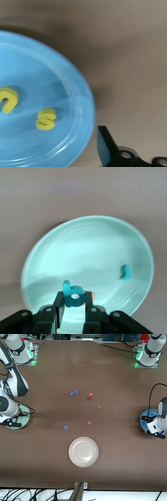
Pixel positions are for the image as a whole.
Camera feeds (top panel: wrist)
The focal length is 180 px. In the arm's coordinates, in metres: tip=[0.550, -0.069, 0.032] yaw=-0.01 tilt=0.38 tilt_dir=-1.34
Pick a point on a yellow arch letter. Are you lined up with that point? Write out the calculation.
Yellow arch letter: at (12, 96)
Spot straight below the gripper: (45, 108)
Error right in the picture: about -0.033 m
Error up in the picture: about 0.021 m
Picture right, in the arm's axes = (cos(yaw), sin(yaw)) = (cos(-0.01), sin(-0.01)) = (1.000, -0.010)
Picture up, in the arm's axes = (-sin(yaw), cos(yaw)) = (0.010, 1.000)
Move = error right * picture right + error up * picture up = -0.033 * (1.000, -0.010) + 0.021 * (0.010, 1.000) = (-0.033, 0.021) m
Goal = tip + move = (0.550, -0.069) + (-0.033, 0.021) = (0.517, -0.048) m
Length of the move = sqrt((-0.033)^2 + 0.021^2) = 0.039 m
Lined up (within 0.02 m)? 0.039 >= 0.02, so no
